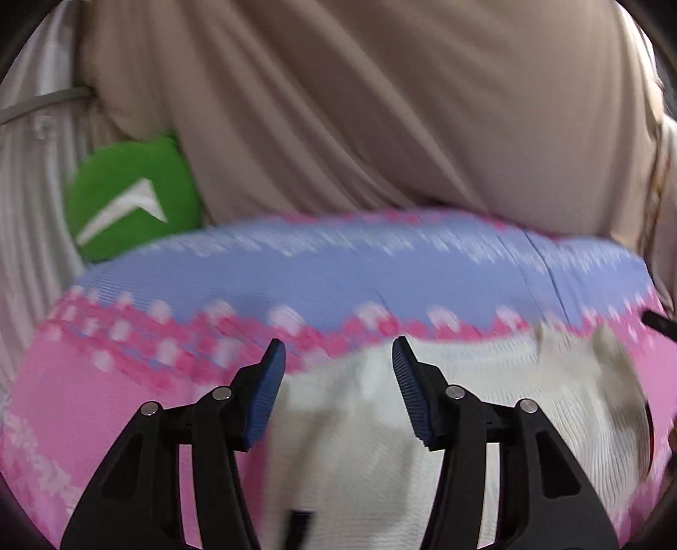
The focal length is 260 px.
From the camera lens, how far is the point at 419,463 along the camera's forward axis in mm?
171

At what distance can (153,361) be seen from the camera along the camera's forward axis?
24.7cm

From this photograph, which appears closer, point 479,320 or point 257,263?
point 479,320

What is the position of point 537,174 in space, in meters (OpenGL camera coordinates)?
(0.386, 0.195, -0.363)

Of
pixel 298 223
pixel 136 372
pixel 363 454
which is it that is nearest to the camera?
pixel 363 454

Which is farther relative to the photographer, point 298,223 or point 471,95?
point 298,223

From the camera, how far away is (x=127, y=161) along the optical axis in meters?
0.370

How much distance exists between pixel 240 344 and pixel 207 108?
1.369 ft

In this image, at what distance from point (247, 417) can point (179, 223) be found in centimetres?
53.4

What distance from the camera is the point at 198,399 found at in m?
0.217

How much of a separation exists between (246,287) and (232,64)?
36.8cm

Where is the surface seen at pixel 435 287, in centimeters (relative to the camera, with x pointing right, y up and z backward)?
(13.6, -1.6, -34.2)

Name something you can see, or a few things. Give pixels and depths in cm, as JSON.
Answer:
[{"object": "green round cushion", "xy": [131, 199], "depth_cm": 39.3}, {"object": "white ribbed knit garment", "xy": [372, 436], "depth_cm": 19.3}]

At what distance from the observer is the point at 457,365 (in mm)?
245

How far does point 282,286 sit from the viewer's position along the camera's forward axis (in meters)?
0.338

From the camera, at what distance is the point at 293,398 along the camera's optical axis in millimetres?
220

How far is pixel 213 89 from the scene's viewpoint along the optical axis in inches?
13.26

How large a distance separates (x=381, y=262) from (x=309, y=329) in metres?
0.146
